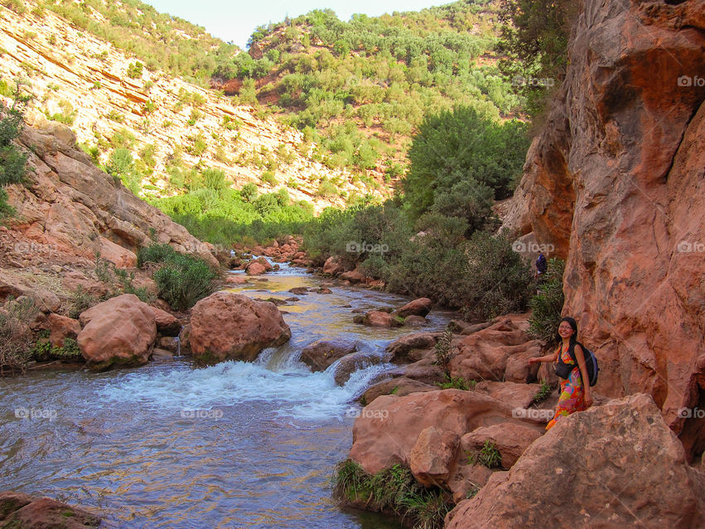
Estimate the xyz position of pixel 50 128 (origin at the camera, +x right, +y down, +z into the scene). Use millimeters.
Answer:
(-9644, -4320, 15390)

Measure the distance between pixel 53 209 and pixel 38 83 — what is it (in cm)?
2693

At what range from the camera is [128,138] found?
36.1 m

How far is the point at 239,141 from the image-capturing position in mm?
45349

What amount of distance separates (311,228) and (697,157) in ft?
84.5

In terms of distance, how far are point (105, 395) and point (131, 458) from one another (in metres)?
2.20

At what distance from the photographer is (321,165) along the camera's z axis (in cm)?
4931

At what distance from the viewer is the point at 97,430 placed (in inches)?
230

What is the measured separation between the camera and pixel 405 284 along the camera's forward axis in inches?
604

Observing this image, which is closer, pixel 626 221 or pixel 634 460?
pixel 634 460

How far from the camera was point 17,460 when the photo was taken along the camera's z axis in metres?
5.03

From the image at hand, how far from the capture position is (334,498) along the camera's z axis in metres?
4.50

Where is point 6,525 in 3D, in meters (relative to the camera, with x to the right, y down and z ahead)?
(-2.48, 1.86, 3.45)

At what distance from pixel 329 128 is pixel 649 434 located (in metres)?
57.0

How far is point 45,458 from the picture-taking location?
201 inches

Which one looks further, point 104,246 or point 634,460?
point 104,246

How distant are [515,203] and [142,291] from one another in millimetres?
10935

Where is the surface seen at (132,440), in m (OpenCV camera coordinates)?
(-2.57, 2.05, 5.63)

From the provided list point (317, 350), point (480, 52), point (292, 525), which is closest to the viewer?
point (292, 525)

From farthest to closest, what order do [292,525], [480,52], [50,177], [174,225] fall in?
[480,52] → [174,225] → [50,177] → [292,525]

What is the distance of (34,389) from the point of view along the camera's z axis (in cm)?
709

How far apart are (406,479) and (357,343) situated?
4.90 m

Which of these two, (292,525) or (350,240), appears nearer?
(292,525)
